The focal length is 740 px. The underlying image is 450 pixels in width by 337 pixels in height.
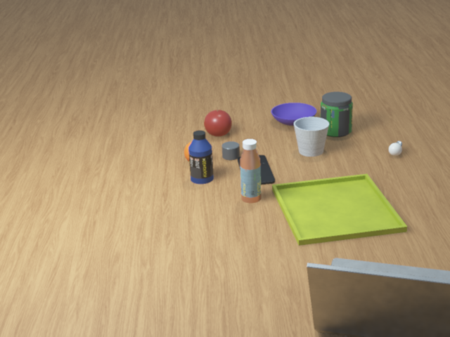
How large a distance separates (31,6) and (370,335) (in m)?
2.75

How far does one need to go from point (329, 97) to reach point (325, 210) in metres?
0.45

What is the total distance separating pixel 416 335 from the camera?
1.21 meters

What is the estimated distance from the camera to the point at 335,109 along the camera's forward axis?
6.459 feet

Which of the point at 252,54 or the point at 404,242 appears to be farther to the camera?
the point at 252,54

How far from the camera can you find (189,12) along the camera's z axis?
328.1cm

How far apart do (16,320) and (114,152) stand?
2.351 ft

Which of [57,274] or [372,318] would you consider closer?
[372,318]

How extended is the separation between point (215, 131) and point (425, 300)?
1.00 meters

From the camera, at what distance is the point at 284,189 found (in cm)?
174.6

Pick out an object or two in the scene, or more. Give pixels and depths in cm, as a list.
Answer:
- bottle (250, 173): 166.6 cm
- jar (337, 113): 197.2 cm

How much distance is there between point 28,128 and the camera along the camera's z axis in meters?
2.16

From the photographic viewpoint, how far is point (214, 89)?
2385 millimetres

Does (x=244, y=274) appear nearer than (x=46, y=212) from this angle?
Yes

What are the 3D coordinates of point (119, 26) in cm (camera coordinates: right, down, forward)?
(-44.5, -60.2, 312.1)

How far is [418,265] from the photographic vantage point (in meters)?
1.45

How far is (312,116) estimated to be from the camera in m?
2.07

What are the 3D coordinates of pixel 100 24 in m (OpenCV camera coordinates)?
(-0.532, -0.620, 3.164)
